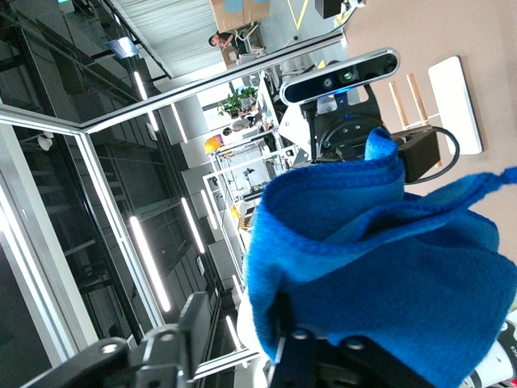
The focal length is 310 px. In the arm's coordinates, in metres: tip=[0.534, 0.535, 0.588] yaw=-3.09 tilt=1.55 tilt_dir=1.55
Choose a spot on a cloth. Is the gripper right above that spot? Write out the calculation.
Cloth: at (386, 264)
Where the gripper would land: (481, 228)
Error right in the image ~ -0.003 m
Error up in the image ~ 0.013 m, ignoring height (the point only appears below the landing spot because of the viewpoint)
Image right, in the arm's axes = (cos(yaw), sin(yaw)) = (cos(-3.09), sin(-3.09)) = (-0.999, -0.052)
Image up, in the arm's axes = (-sin(yaw), cos(yaw)) = (0.052, -0.999)
Move = error right * image right + error up * image up = -0.003 * (-0.999, -0.052) + 0.013 * (0.052, -0.999) = (0.004, -0.013) m
Target = tip + move = (0.534, 0.535) + (0.004, -0.013) = (0.538, 0.522) m
Length of the move = sqrt(0.004**2 + (-0.013)**2) = 0.014 m
Lined up (within 0.02 m)? 0.014 < 0.02, so yes
